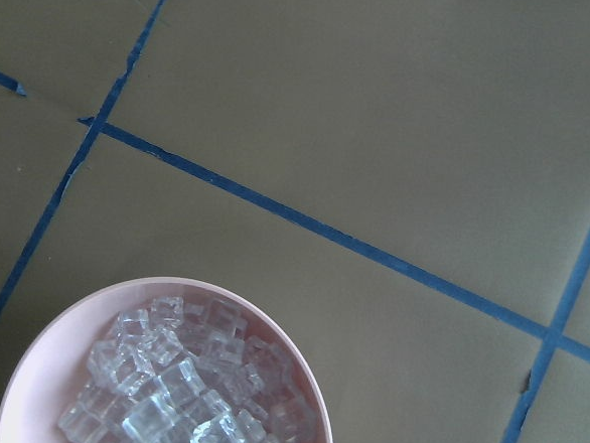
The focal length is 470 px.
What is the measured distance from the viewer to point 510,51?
385 millimetres

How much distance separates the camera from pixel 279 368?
12.44 inches

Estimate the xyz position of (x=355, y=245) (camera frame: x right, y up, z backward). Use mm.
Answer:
(49, -19, -374)

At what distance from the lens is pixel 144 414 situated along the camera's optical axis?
311 millimetres

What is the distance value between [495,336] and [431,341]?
0.158ft

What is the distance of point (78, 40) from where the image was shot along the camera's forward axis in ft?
1.36

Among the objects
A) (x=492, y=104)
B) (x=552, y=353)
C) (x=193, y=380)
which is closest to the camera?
(x=193, y=380)

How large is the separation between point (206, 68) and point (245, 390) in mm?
266

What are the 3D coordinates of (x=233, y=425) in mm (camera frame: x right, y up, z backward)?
(-41, -134, -308)

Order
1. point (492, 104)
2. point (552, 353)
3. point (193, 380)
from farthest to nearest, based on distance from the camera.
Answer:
point (492, 104)
point (552, 353)
point (193, 380)

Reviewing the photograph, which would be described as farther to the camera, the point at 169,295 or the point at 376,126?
the point at 376,126

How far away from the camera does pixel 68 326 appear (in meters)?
0.30

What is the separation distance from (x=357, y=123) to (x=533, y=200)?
15.1 cm

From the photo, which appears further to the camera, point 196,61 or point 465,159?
point 196,61

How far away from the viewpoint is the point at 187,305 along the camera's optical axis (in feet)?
1.06

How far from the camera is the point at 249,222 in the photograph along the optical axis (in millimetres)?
383

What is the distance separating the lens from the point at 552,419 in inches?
13.69

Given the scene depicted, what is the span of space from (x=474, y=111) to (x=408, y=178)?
78 mm

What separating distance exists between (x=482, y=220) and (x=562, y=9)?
0.19 meters

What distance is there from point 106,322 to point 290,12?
29.5 centimetres

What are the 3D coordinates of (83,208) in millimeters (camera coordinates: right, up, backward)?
(-181, 11, -395)

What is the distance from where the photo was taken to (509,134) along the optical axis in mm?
376

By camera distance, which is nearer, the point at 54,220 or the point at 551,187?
the point at 551,187
